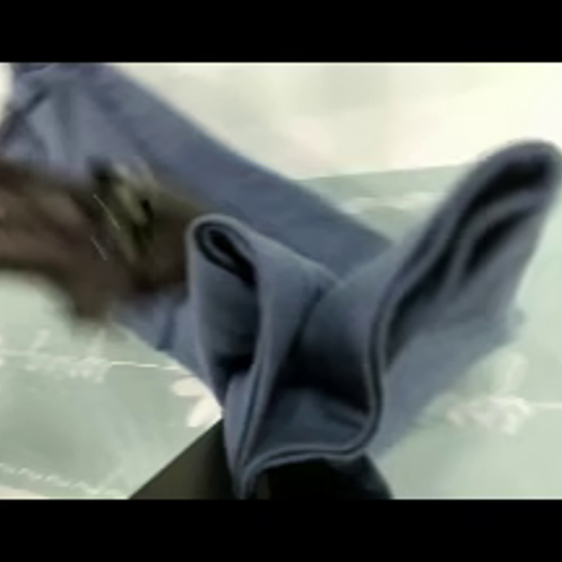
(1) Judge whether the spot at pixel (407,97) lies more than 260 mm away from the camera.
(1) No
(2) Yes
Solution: (2) Yes
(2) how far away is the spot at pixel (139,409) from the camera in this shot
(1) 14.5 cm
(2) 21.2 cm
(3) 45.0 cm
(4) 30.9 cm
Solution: (3) 45.0 cm
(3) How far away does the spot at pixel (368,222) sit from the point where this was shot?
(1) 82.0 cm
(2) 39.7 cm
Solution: (2) 39.7 cm
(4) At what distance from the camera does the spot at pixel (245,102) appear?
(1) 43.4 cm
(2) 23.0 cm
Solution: (1) 43.4 cm
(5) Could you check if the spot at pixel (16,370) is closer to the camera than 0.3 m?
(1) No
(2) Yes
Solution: (1) No
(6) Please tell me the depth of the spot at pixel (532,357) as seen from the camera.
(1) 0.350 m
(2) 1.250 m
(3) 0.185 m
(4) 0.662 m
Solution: (1) 0.350 m
